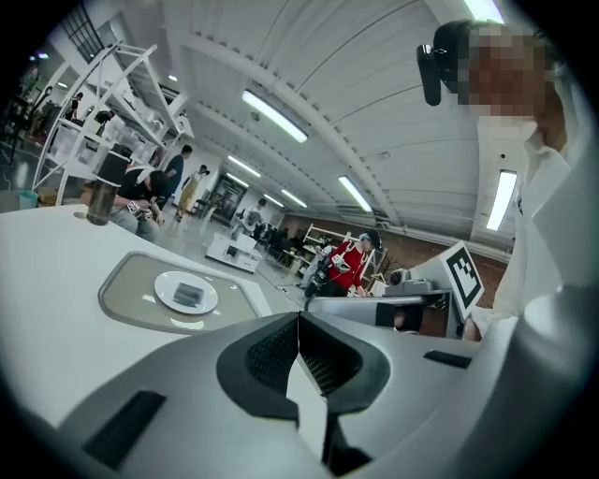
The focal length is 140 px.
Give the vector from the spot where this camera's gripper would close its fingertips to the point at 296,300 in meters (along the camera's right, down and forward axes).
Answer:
(-0.022, 1.119, 2.467)

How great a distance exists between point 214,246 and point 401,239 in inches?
170.90

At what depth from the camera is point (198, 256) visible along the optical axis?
2.173 metres

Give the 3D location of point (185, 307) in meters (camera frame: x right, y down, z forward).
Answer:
(-0.238, 0.145, 0.240)

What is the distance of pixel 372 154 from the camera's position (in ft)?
6.727

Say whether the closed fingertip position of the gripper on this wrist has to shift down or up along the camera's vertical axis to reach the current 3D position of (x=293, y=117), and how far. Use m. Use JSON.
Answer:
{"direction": "up", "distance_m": 2.247}

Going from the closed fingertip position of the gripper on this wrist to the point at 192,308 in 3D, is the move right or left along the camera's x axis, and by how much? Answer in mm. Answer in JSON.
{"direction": "left", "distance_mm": 237}

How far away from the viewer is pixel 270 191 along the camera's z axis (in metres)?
4.989

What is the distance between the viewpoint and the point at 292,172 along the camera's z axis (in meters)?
3.820

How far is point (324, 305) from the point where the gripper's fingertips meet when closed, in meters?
0.019

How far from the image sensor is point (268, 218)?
5052 millimetres

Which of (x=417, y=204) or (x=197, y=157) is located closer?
(x=417, y=204)

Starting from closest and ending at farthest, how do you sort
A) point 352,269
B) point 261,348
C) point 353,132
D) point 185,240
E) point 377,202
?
point 261,348, point 352,269, point 353,132, point 185,240, point 377,202

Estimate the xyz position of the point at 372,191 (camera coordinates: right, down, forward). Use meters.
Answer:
(1.617, -1.031, 2.714)

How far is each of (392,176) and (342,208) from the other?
230.0 centimetres

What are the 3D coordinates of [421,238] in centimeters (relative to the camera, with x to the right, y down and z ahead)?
(299.6, -3.7, 275.6)

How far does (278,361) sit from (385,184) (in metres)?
3.337

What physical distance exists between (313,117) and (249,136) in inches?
84.16

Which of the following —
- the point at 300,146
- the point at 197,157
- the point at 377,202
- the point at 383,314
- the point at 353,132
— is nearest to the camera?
the point at 383,314

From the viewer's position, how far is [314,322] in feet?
0.255

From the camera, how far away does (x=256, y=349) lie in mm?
67

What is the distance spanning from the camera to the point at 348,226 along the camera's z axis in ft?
14.946

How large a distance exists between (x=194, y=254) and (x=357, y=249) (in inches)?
99.68

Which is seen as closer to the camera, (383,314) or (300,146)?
(383,314)

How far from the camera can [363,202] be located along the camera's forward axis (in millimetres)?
2961

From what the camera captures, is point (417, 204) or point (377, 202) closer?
point (417, 204)

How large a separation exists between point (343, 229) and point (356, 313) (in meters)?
4.790
